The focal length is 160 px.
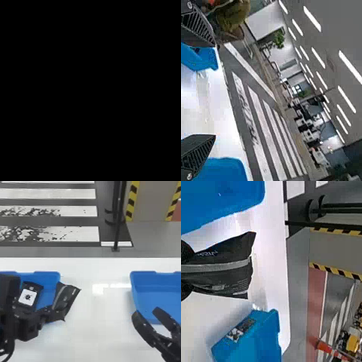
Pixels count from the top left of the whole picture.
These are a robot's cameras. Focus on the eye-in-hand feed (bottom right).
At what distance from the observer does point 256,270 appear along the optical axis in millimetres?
490

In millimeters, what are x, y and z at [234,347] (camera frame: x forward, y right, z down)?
(393, -90, 188)

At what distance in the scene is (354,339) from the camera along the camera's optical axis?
24.436ft

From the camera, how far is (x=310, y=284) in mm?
3146

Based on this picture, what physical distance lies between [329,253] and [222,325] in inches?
92.07

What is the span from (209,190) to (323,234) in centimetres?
232.9

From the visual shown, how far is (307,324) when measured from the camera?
3.625m

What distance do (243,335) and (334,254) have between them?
7.619 feet

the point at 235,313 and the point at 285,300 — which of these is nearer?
the point at 235,313

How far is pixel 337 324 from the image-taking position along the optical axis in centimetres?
632.7

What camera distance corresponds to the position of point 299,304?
2.970m

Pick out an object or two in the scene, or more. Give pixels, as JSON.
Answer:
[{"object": "black pouch", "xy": [228, 252]}]

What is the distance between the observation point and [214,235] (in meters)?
0.342

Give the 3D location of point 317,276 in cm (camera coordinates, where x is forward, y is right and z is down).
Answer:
(332.1, 85.9, 9.5)

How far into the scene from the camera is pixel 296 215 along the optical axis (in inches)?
82.76

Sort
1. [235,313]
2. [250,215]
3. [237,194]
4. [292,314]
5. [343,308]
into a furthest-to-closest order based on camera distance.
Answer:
1. [343,308]
2. [292,314]
3. [235,313]
4. [250,215]
5. [237,194]

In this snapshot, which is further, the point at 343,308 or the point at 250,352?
the point at 343,308

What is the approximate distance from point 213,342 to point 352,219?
2.493m
